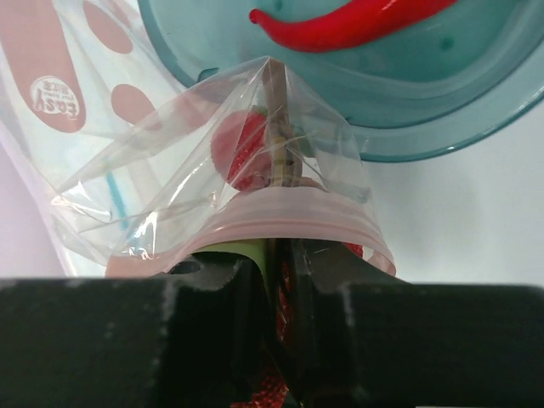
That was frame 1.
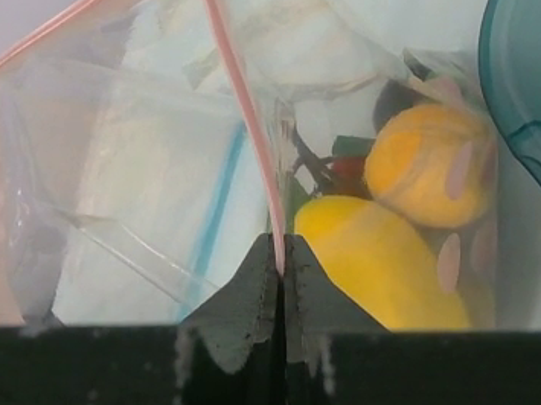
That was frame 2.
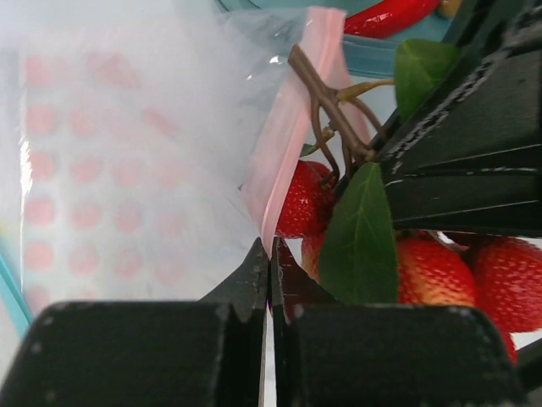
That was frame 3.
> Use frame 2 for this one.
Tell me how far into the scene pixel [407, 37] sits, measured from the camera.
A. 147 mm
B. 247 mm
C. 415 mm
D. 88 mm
C.
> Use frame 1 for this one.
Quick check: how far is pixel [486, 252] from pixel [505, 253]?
10 mm
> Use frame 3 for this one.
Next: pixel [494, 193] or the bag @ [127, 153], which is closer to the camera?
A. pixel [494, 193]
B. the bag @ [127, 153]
A.
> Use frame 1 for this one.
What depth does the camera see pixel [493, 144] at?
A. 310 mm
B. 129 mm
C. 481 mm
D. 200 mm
D.
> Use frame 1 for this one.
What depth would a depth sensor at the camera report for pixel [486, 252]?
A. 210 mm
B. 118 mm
A.
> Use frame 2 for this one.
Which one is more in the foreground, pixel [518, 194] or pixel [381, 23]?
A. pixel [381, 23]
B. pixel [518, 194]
B.
